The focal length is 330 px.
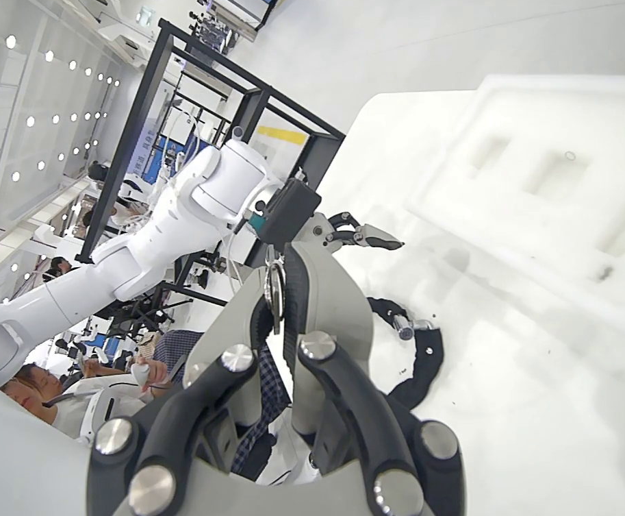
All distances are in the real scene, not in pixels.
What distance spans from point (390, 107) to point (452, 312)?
1.449 ft

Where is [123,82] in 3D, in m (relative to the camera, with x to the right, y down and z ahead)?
(-3.203, -2.971, 5.256)

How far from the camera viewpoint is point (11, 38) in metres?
3.41

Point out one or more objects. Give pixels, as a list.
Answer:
- key (272,289)

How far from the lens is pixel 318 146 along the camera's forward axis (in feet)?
4.43

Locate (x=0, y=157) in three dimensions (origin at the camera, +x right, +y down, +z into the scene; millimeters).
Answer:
(-4291, -1386, 4037)

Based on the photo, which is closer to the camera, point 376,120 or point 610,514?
point 610,514

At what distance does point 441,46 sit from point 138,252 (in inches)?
67.81

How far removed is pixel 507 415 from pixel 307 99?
281.9cm

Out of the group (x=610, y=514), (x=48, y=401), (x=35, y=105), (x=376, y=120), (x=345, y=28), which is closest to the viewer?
(x=610, y=514)

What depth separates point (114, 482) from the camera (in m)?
0.06

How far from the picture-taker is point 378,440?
66mm

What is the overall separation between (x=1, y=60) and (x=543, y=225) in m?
5.46

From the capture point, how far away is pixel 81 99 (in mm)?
5032

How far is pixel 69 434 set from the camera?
31.30 inches

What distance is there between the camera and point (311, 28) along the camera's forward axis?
3317 mm

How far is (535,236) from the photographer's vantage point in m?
0.33

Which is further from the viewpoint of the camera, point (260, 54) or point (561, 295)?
point (260, 54)
